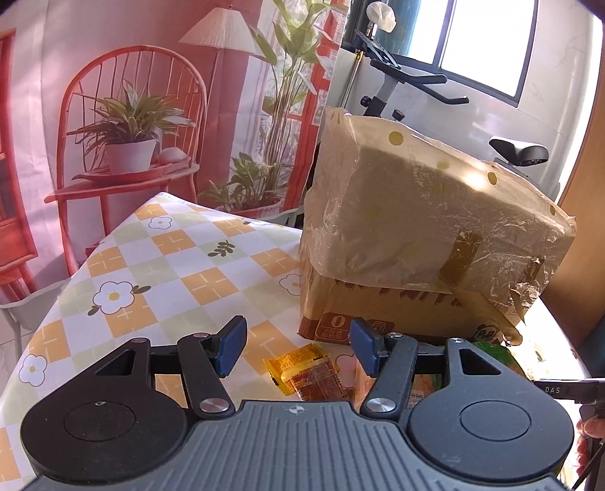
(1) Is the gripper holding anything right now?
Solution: No, its fingers are apart and nothing is gripped between them.
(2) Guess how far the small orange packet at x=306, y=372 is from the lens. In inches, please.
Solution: 10.1 in
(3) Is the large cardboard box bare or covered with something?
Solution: It is covered over the top with a crinkled, see-through plastic sheet with dots on it.
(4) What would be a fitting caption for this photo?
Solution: A robot gripper reaches over a checked, flowered tablecloth with small packets and a plastic-covered cardboard box on it.
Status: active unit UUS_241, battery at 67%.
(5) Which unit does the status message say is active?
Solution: The active unit is UUS_241.
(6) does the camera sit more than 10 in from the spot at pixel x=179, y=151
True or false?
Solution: True
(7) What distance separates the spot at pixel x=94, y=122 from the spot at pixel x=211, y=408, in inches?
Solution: 28.1 in
